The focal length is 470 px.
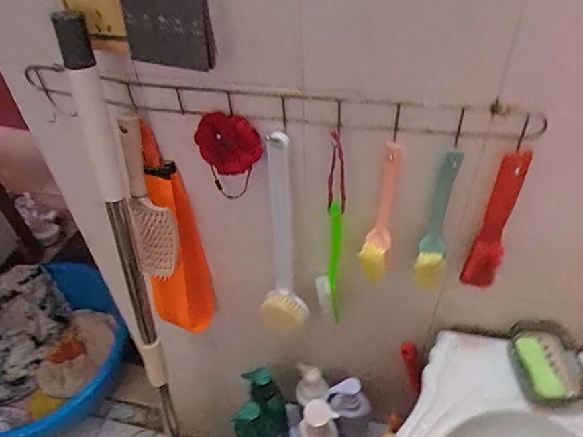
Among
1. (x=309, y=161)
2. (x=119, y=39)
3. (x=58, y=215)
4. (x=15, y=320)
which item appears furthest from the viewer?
(x=58, y=215)

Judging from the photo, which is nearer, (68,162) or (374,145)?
(374,145)

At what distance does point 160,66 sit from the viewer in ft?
1.643

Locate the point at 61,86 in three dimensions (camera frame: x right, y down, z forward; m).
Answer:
(-0.285, -0.164, 0.586)

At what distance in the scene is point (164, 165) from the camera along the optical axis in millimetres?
623

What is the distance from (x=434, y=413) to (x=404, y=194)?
11.77 inches

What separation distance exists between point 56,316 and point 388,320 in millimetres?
1096

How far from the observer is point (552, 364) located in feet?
2.209

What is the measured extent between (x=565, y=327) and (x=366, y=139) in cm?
40.0

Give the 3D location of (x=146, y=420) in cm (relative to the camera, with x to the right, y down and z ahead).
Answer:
(-43.4, 60.6, 141.5)

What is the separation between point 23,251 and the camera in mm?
1552

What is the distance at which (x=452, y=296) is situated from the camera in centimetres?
67.4

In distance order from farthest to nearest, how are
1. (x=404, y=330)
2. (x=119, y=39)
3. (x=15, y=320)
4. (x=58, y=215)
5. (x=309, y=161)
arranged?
(x=58, y=215)
(x=15, y=320)
(x=404, y=330)
(x=309, y=161)
(x=119, y=39)

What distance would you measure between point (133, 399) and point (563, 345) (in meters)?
1.153

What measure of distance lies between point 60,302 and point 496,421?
1287 mm

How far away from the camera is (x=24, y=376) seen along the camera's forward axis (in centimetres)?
137.8

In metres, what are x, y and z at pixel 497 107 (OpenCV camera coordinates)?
(0.205, -0.111, 0.471)

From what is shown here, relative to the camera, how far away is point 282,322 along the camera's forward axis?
2.527 feet

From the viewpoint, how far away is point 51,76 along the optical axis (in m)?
0.587

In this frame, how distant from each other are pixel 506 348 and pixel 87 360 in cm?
125.4

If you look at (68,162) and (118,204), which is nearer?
(118,204)

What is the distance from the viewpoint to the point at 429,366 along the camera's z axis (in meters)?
0.684

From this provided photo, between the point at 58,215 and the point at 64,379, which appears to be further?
the point at 58,215
